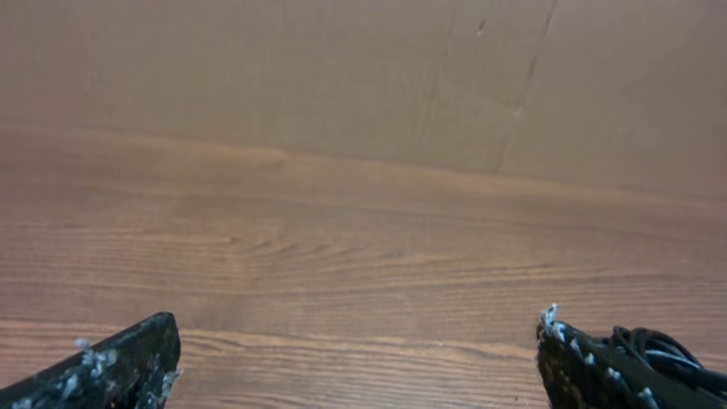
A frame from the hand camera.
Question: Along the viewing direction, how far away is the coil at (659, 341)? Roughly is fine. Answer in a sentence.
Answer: The coil at (659, 341) is at a depth of 12 inches.

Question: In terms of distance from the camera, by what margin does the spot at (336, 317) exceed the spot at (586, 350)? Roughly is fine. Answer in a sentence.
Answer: In this image, the spot at (336, 317) is behind the spot at (586, 350) by roughly 10 inches.

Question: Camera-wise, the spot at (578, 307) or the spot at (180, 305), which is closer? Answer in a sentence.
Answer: Of the spot at (578, 307) and the spot at (180, 305), the one in front from the camera's view is the spot at (180, 305).

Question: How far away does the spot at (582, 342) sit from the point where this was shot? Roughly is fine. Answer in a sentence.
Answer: The depth of the spot at (582, 342) is 3 inches.

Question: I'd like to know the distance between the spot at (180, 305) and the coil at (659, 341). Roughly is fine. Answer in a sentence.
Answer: The coil at (659, 341) lies at a distance from the spot at (180, 305) of about 16 inches.

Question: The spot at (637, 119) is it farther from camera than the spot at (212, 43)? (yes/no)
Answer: Yes

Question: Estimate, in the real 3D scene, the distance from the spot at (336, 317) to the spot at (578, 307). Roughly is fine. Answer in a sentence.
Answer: From the spot at (336, 317) to the spot at (578, 307) it is 10 inches.

